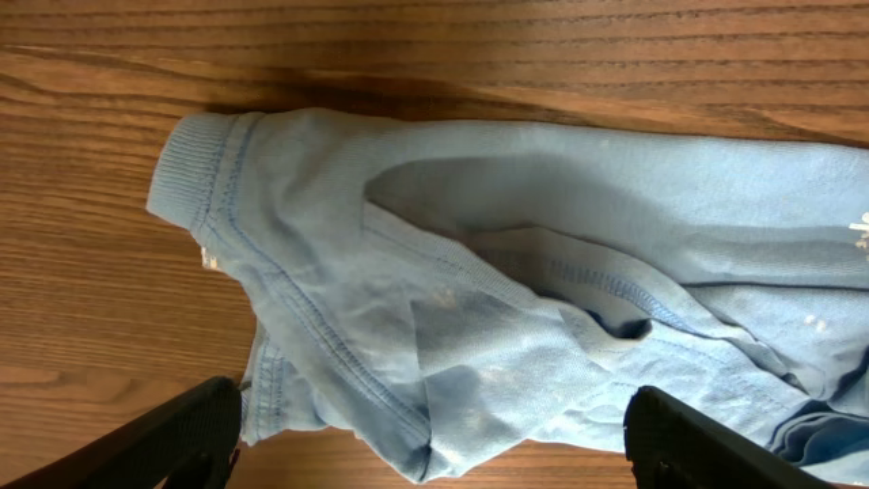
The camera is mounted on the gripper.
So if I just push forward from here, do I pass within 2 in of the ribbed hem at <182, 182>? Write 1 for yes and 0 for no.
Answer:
0
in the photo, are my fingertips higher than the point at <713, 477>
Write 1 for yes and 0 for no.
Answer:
1.
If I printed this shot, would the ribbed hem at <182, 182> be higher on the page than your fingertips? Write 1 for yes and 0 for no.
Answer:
1.
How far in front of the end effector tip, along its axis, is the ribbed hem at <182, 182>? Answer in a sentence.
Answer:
In the pointing direction, the distance still to close between the jaws and the ribbed hem at <182, 182> is 7 cm.
